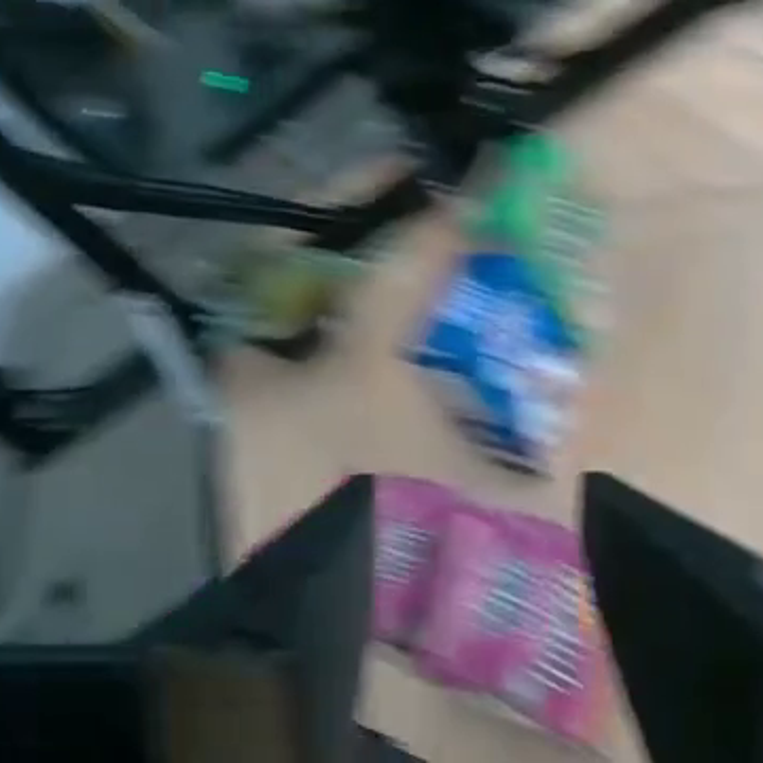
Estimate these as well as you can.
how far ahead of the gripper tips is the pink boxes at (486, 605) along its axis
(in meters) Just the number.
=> 0.115
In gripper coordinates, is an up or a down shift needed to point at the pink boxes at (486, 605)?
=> down
